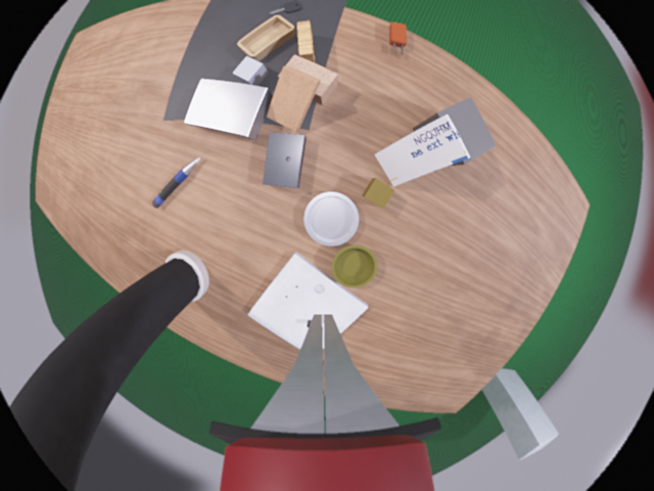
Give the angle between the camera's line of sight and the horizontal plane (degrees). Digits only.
73
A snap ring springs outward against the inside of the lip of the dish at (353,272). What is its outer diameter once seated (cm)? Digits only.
5.6
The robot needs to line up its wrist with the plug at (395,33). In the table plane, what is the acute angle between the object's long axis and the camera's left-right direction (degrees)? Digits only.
86
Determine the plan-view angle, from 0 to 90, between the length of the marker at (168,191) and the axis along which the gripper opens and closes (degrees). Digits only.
31
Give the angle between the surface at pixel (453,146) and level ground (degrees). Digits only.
52
